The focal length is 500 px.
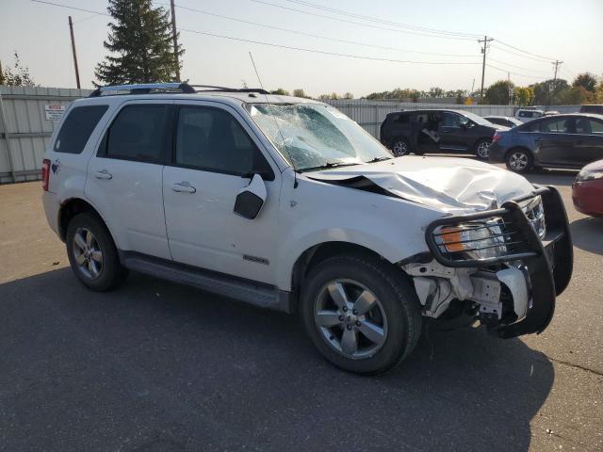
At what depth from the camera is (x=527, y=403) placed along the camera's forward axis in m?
3.02

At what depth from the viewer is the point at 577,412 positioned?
115 inches

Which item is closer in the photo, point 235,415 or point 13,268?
point 235,415

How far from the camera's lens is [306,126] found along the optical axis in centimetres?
416

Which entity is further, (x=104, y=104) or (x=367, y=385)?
(x=104, y=104)

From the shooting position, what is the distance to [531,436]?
2715 mm

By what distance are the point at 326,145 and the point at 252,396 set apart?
2.03 metres

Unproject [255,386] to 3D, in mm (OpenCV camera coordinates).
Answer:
(-298, 1049, 3275)

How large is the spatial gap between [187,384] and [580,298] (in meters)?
3.60

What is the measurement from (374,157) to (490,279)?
1724 mm

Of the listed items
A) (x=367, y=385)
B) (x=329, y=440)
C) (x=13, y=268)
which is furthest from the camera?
(x=13, y=268)

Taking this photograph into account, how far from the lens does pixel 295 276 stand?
359cm

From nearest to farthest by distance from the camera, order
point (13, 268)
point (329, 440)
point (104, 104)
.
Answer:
point (329, 440) < point (104, 104) < point (13, 268)

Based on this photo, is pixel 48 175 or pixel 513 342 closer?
pixel 513 342

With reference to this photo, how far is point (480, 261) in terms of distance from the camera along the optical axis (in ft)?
9.39

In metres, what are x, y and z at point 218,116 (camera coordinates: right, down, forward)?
(-0.67, -0.88, 4.00)

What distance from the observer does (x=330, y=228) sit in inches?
128

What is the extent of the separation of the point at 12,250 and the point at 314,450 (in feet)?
18.7

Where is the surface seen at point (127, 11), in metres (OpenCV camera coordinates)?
(-14.93, -18.41, 43.09)

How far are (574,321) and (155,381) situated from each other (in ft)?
10.9

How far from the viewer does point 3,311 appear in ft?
15.2

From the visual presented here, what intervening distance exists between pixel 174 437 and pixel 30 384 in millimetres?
1245

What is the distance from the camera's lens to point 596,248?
6.31 meters
